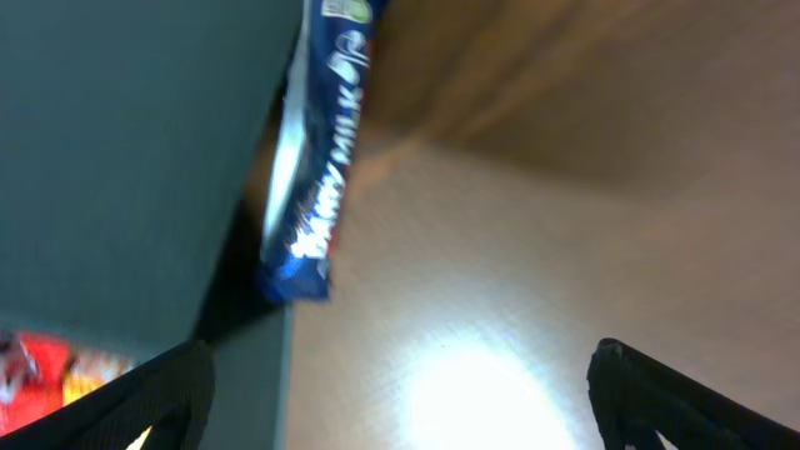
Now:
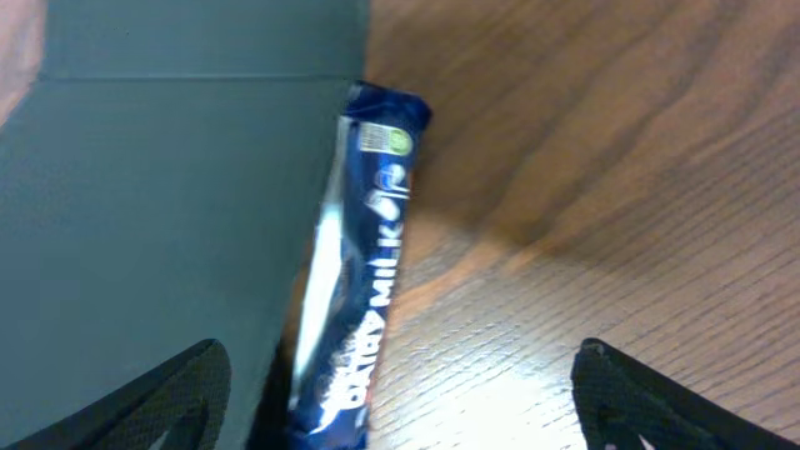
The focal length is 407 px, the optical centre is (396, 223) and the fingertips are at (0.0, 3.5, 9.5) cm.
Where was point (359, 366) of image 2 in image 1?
[321, 217]
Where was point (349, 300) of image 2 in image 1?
[313, 159]
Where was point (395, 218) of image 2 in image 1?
[354, 82]
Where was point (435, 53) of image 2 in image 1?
out of view
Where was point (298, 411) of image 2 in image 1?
[268, 262]
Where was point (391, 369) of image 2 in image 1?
[352, 231]
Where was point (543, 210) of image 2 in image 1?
[493, 84]
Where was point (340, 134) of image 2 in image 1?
[305, 3]
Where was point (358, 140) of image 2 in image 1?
[321, 6]
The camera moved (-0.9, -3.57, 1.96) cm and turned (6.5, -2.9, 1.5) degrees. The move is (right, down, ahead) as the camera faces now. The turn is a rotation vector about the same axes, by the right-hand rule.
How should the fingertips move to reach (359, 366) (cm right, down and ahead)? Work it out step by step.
In image 1: (321, 217)
Lens distortion: small
Corrected for the turn = (321, 217) rotated by (-6.5, 2.9, -1.5) degrees = (342, 265)
Parallax in y = 265 − 366 = -101 px
Pixels from centre = 265 − 223 = 42 px
Depth = (focal length × move down − pixels from centre × move ahead) / parallax = (407 × (-3.57) − 42 × 1.96) / (-101) = (-1452.99 − 82.32) / (-101) = -1535.31 / (-101) = 15.2 cm
Right of the camera = (x − centre x) × depth / focal length = (359 − 396) × 15.2 / 407 = -1.4 cm
Down from the camera = (y − centre y) × depth / focal length = (366 − 223) × 15.2 / 407 = 5.3 cm
From the fingertips = (right, down, depth) − fingertips = (-1.4, 5.3, 15.2) − (0.0, 3.5, 9.5) = (-1.4, 1.8, 5.7) cm
Between the fingers? no
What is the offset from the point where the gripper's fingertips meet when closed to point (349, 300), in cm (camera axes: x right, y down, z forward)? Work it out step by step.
In image 1: (313, 159)
Lens distortion: small
Corrected for the turn = (313, 159) rotated by (-6.5, 2.9, -1.5) degrees = (334, 208)
Parallax in y = 208 − 300 = -92 px
Pixels from centre = 208 − 223 = -15 px
Depth = (focal length × move down − pixels from centre × move ahead) / parallax = (407 × (-3.57) − (-15) × 1.96) / (-92) = (-1452.99 − (-29.4)) / (-92) = -1423.59 / (-92) = 15.5 cm
Right of the camera = (x − centre x) × depth / focal length = (349 − 396) × 15.5 / 407 = -1.8 cm
Down from the camera = (y − centre y) × depth / focal length = (300 − 223) × 15.5 / 407 = 2.9 cm
From the fingertips = (right, down, depth) − fingertips = (-1.8, 2.9, 15.5) − (0.0, 3.5, 9.5) = (-1.8, -0.6, 6.0) cm
Between the fingers? no
